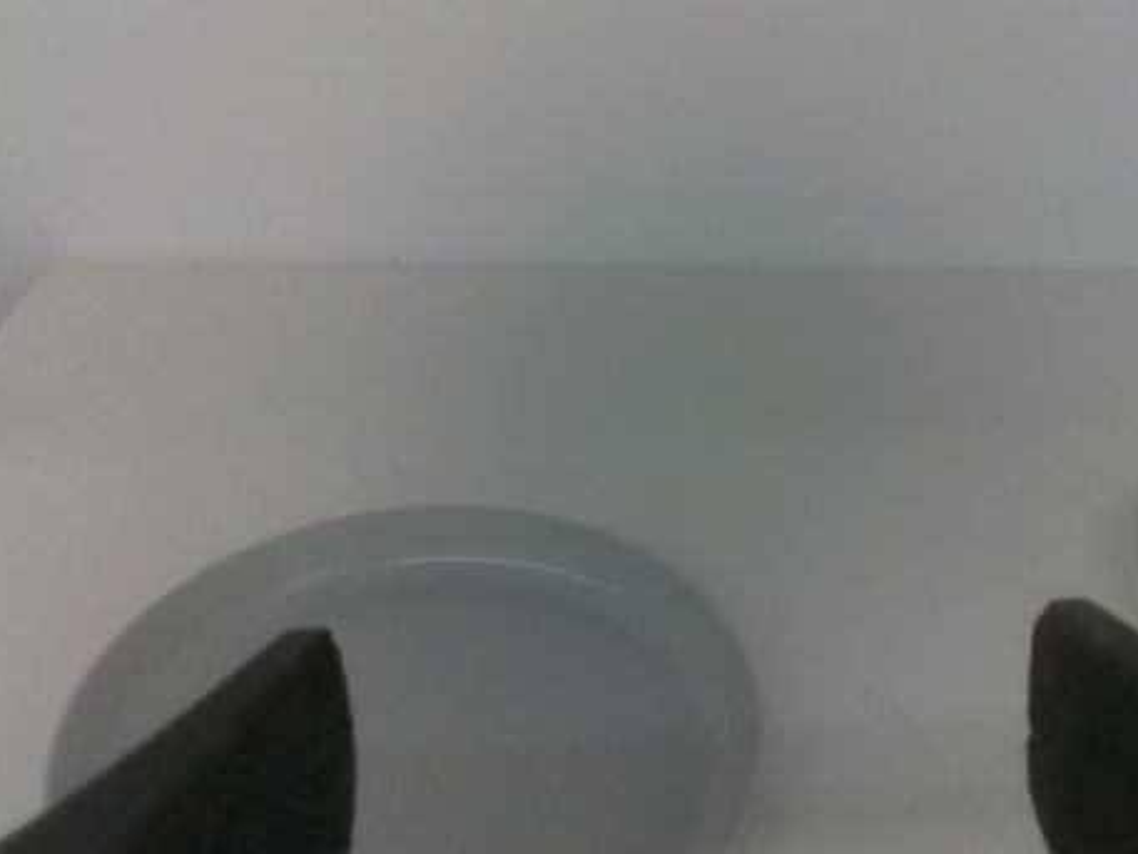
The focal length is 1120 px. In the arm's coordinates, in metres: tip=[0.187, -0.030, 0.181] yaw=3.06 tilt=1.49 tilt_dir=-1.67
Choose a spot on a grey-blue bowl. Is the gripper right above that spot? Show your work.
Grey-blue bowl: pixel (419, 668)
Spot straight below the gripper: below the picture
Offset right in the picture ≈ -0.064 m
Offset up in the picture ≈ 0.179 m
Picture right, in the arm's axes = (cos(yaw), sin(yaw)) = (cos(3.06), sin(3.06)) = (-0.997, 0.082)
Picture up, in the arm's axes = (-sin(yaw), cos(yaw)) = (-0.082, -0.997)
Move = offset right × picture right + offset up × picture up = -0.064 × (-0.997, 0.082) + 0.179 × (-0.082, -0.997) = (0.049, -0.184) m
Goal = tip + move = (0.187, -0.030) + (0.049, -0.184) = (0.236, -0.214) m
Distance to move = √(0.049² + (-0.184)²) = 0.190 m
Lined up (within 0.02 m)? 0.190 ≥ 0.02, so no
